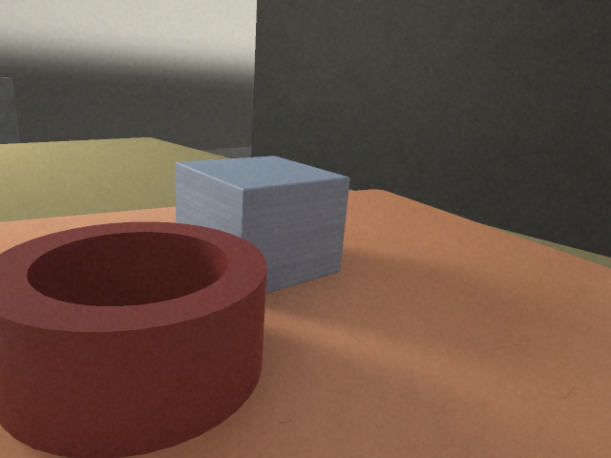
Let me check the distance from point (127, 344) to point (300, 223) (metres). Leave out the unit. 0.150
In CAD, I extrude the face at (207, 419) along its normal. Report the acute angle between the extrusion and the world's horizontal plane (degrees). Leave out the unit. 0
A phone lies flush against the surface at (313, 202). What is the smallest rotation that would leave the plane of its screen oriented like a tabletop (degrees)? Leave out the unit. 90
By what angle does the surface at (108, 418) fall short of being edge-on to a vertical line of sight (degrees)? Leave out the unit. 0
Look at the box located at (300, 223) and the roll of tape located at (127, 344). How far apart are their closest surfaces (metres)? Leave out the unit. 0.018
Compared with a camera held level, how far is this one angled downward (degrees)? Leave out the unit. 18
